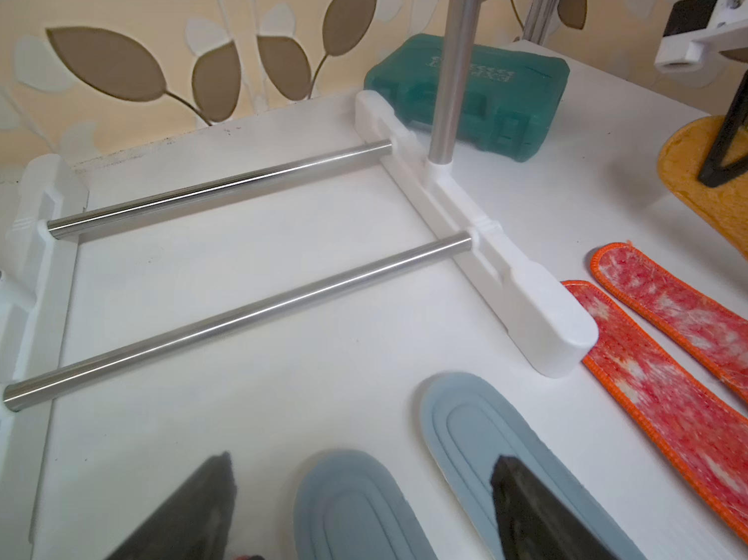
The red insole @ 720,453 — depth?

around 8.4 inches

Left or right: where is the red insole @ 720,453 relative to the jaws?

right

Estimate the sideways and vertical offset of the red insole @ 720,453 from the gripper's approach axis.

9.0 inches right, 3.9 inches down

